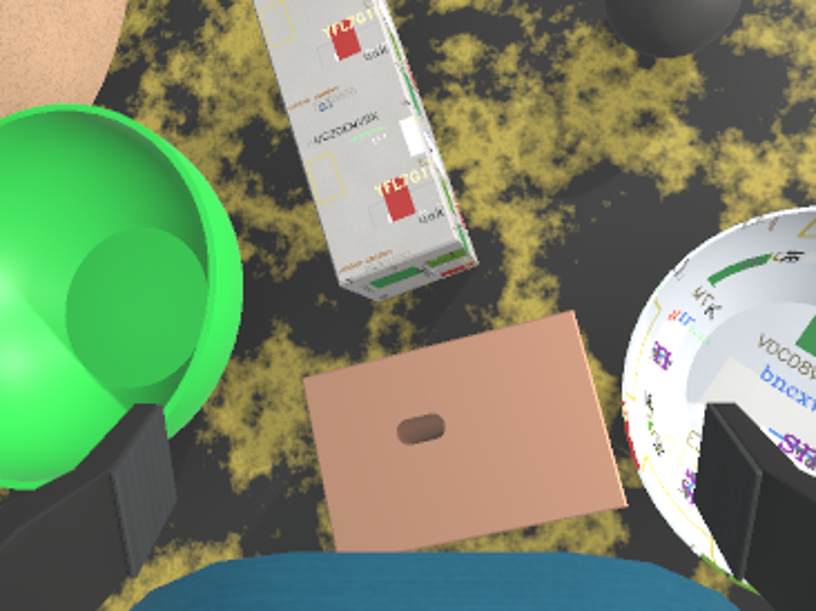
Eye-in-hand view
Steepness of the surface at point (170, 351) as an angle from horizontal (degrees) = 0
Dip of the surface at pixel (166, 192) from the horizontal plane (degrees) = 46
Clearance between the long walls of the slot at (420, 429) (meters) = 0.007
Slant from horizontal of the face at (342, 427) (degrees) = 0
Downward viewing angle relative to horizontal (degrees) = 75
